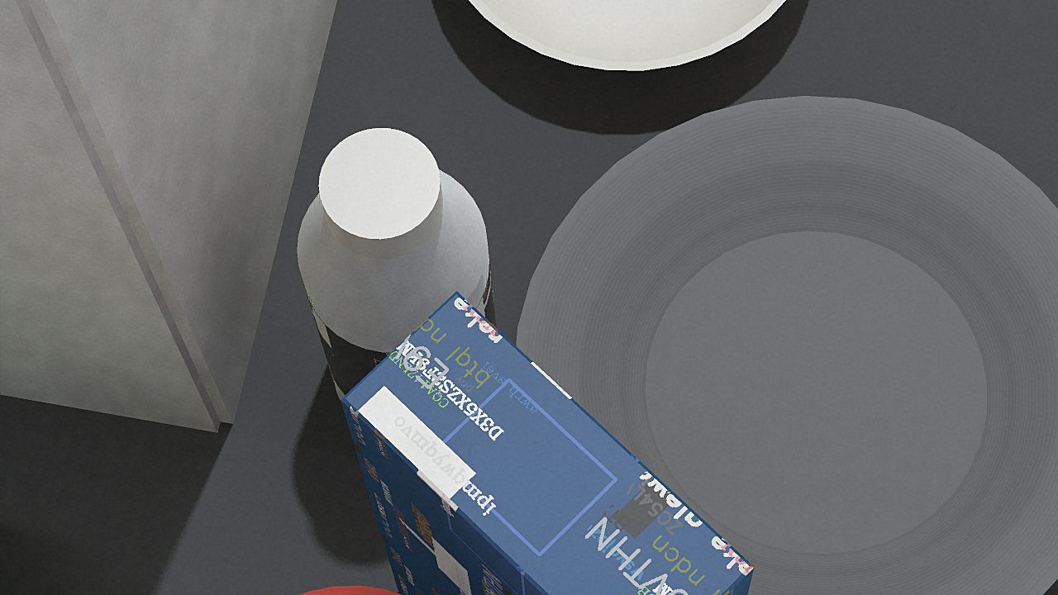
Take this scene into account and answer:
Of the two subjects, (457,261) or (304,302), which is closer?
(457,261)

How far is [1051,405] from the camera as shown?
0.691m

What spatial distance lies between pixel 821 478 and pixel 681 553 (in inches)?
7.37

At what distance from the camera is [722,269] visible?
2.353 ft

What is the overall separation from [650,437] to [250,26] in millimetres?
168

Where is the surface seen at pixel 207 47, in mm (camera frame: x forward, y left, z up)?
(599, 81, 63)

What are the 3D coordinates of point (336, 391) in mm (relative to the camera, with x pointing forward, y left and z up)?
(705, 57, -28)

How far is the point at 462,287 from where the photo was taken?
61.7 cm

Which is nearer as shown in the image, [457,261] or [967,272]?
[457,261]

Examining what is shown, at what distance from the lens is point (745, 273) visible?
0.717 m

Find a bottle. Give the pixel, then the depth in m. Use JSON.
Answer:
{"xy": [387, 249], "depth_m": 0.590}

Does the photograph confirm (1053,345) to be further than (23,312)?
Yes

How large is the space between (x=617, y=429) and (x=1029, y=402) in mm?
120

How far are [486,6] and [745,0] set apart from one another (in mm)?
82

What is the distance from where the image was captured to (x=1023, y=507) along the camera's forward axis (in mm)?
680

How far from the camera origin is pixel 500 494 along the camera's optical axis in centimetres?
51.9

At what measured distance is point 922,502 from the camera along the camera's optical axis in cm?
68.9

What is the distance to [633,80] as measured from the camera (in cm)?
74.5
